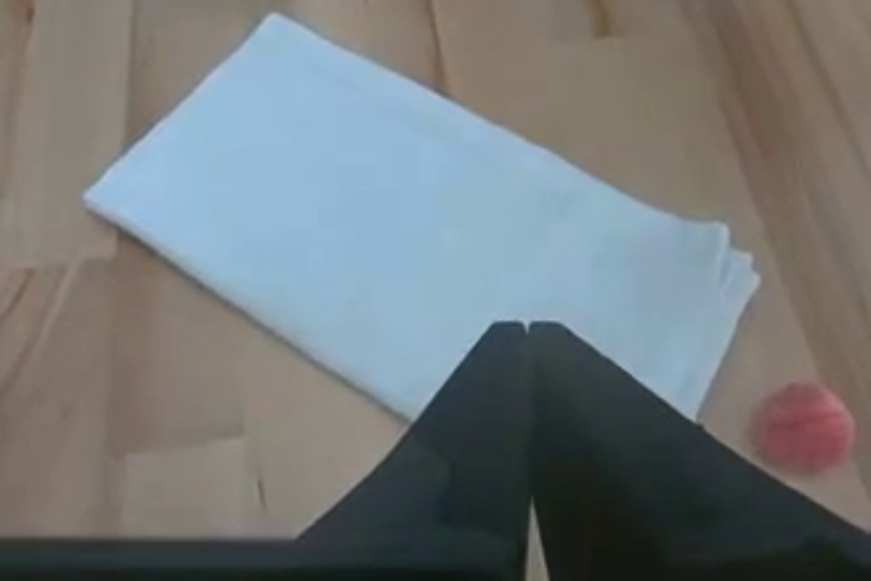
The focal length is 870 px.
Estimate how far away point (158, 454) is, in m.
0.290
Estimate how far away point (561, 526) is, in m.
0.086
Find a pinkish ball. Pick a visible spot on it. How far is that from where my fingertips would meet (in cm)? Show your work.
Where the fingertips would meet: at (540, 347), depth ≈ 10.9 cm
Pinkish ball: at (805, 425), depth ≈ 27.5 cm
Ahead = object depth - fingertip depth = 27.5 - 10.9 = 16.6 cm
Right of the fingertips ≈ 10.1 cm
Down from the fingertips ≈ 5.4 cm
Total distance = √(ahead² + right² + down²) = √(16.6² + 10.1² + 5.4²) = 20.2 cm
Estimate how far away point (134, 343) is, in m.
0.312
